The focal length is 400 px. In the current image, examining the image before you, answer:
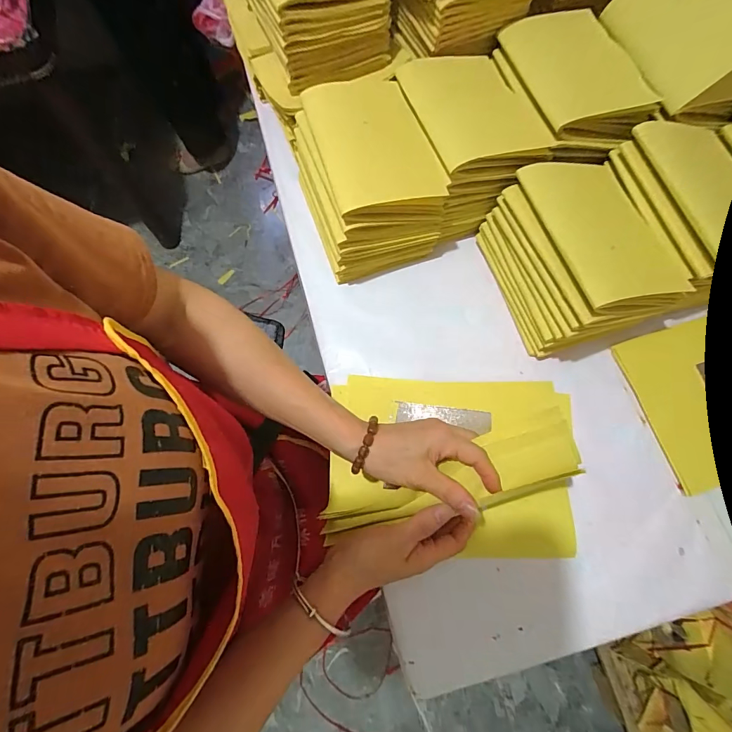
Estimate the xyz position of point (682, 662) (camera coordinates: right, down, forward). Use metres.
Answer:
(0.633, 0.593, 0.799)

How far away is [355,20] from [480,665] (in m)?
0.632

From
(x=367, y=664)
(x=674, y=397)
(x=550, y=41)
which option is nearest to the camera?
(x=674, y=397)

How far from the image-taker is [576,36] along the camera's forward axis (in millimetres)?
470

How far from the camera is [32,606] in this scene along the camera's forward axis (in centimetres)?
13.6

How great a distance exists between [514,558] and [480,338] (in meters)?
0.222

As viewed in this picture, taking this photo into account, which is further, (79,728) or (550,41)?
(550,41)

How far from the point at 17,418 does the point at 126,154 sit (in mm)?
1936

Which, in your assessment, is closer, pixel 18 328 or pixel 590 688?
pixel 18 328

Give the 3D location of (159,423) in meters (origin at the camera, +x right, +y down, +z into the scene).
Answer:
(-0.098, 0.027, 0.189)

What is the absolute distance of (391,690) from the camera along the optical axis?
1.082m

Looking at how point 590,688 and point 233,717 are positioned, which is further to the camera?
point 590,688

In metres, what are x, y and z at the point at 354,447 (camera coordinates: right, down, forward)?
(-0.009, 0.067, 0.327)

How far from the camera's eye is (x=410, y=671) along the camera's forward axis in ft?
1.164

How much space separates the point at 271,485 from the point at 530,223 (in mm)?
370

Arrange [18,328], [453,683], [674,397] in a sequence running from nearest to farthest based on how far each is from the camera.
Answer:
[18,328]
[453,683]
[674,397]

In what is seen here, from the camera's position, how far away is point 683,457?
0.399 meters

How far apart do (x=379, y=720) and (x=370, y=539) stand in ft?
3.657

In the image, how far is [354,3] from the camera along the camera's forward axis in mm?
397

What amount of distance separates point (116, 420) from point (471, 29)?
0.530m

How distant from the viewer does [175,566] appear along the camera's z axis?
18.2cm

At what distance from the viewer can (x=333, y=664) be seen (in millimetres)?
1114

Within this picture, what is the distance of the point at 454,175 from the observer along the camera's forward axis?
0.388 m
